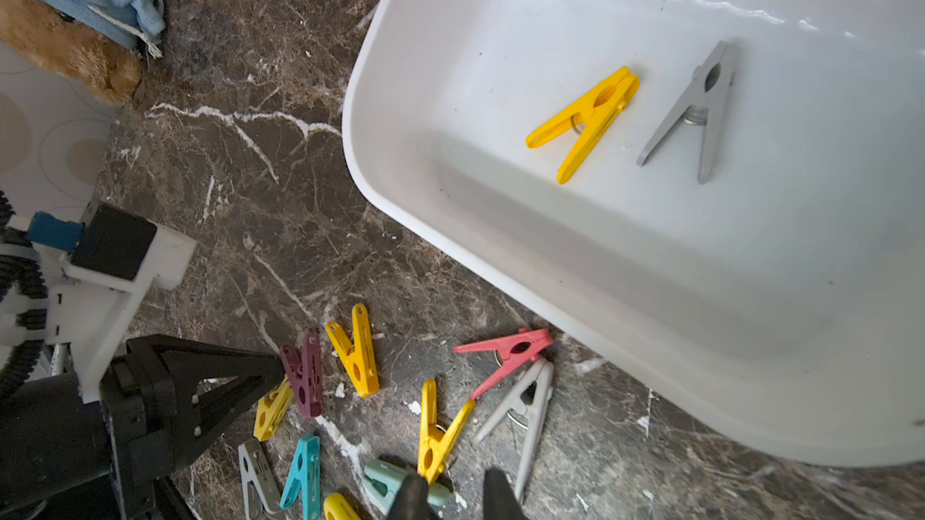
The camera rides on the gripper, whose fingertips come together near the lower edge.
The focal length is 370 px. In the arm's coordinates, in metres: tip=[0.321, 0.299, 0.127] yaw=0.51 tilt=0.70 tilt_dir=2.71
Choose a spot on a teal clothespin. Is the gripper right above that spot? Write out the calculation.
Teal clothespin: at (304, 477)
Where the gripper would land: (454, 492)
Error right in the image ≈ -0.168 m
Error up in the image ≈ -0.063 m (measured parallel to the ground, though from here the point appears above the landing spot)
Image right, in the arm's axes = (cos(yaw), sin(yaw)) = (cos(0.51), sin(0.51)) = (0.873, 0.488)
Image up, in the arm's axes = (-sin(yaw), cos(yaw)) = (-0.488, 0.873)
Move = error right · image right + error up · image up = -0.168 · (0.873, 0.488) + (-0.063) · (-0.488, 0.873) = (-0.116, -0.137) m
Target = tip + move = (0.321, 0.299) + (-0.116, -0.137) = (0.205, 0.162) m
Length of the move = √((-0.116)² + (-0.137)²) = 0.180 m
Lined up (within 0.02 m)? 0.180 ≥ 0.02, so no
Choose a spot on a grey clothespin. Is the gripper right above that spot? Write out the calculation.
Grey clothespin: at (699, 106)
Where the gripper would land: (454, 492)
Error right in the image ≈ 0.071 m
Error up in the image ≈ 0.130 m
Image right, in the arm's axes = (cos(yaw), sin(yaw)) = (cos(0.51), sin(0.51)) = (0.873, 0.488)
Image up, in the arm's axes = (-sin(yaw), cos(yaw)) = (-0.488, 0.873)
Move = error right · image right + error up · image up = 0.071 · (0.873, 0.488) + 0.130 · (-0.488, 0.873) = (-0.001, 0.148) m
Target = tip + move = (0.321, 0.299) + (-0.001, 0.148) = (0.320, 0.447) m
Length of the move = √((-0.001)² + 0.148²) = 0.148 m
Lined up (within 0.02 m)? 0.148 ≥ 0.02, so no
